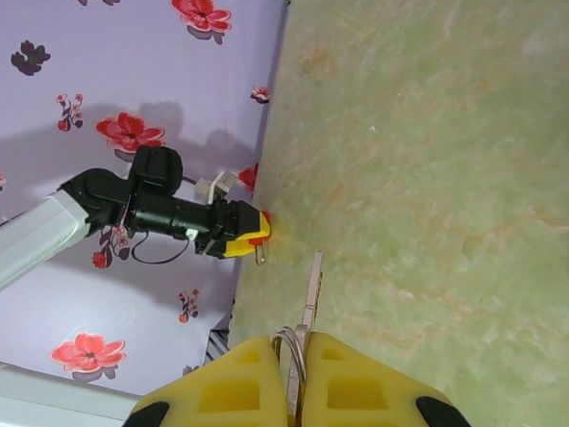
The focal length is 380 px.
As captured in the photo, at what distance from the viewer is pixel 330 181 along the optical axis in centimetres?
47.8

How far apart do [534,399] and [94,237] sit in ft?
2.167

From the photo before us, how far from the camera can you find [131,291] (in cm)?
69.6

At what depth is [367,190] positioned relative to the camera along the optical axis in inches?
16.08

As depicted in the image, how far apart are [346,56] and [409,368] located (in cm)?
38.6

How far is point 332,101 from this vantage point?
508 millimetres

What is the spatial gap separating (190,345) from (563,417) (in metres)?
0.657

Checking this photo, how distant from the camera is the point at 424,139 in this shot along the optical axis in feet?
1.144

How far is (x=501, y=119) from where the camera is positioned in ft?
0.930

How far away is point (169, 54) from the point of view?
0.704 meters

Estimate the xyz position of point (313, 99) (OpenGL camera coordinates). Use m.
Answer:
(0.044, 0.169, -0.554)

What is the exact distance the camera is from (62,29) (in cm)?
62.5

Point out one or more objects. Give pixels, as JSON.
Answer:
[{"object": "thin ring", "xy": [294, 349]}, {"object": "key", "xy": [311, 283]}]

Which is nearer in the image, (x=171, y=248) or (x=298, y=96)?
(x=298, y=96)

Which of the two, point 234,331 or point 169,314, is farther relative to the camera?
point 169,314

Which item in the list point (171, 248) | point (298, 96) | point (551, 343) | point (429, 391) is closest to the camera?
point (429, 391)

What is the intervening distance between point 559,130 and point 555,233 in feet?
0.227

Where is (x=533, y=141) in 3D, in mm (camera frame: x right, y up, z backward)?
(174, 50, -258)
